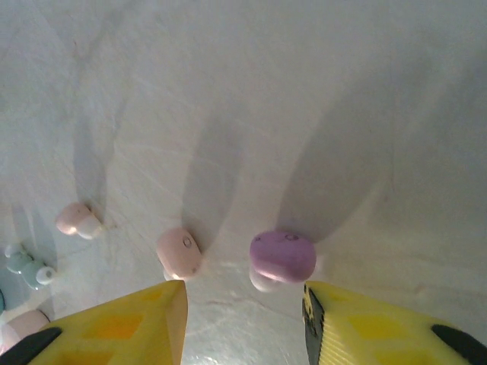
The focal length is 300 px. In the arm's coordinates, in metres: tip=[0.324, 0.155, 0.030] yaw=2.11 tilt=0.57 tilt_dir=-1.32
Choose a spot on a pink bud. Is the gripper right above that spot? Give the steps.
Pink bud: pixel (179, 252)
Spot straight below the gripper: (259, 280)
Gap right in the image ~ -0.036 m
Gap up in the image ~ 0.000 m
Image right, in the arm's axes = (cos(yaw), sin(yaw)) = (cos(2.11), sin(2.11)) = (-0.513, 0.858)
Image up, in the arm's axes = (-sin(yaw), cos(yaw)) = (-0.858, -0.513)
Move = gap right * image right + gap up * image up = -0.036 * (-0.513, 0.858) + 0.000 * (-0.858, -0.513) = (0.018, -0.031) m
Goal = tip + move = (0.324, 0.155) + (0.018, -0.031) = (0.342, 0.124) m
Length of the move = sqrt(0.018**2 + (-0.031)**2) = 0.036 m
Lined up (within 0.02 m)? 0.036 >= 0.02, so no
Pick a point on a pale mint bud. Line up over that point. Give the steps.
Pale mint bud: pixel (27, 264)
Spot straight below the gripper: (259, 280)
Gap right in the image ~ -0.209 m
Gap up in the image ~ -0.066 m (measured in the arm's xy plane; from this camera angle, the point appears above the landing spot)
Image right, in the arm's axes = (cos(yaw), sin(yaw)) = (cos(2.11), sin(2.11)) = (-0.513, 0.858)
Image up, in the arm's axes = (-sin(yaw), cos(yaw)) = (-0.858, -0.513)
Move = gap right * image right + gap up * image up = -0.209 * (-0.513, 0.858) + (-0.066) * (-0.858, -0.513) = (0.164, -0.145) m
Goal = tip + move = (0.324, 0.155) + (0.164, -0.145) = (0.488, 0.010) m
Length of the move = sqrt(0.164**2 + (-0.145)**2) = 0.219 m
Lined up to begin with (within 0.02 m)? 0.219 >= 0.02, so no
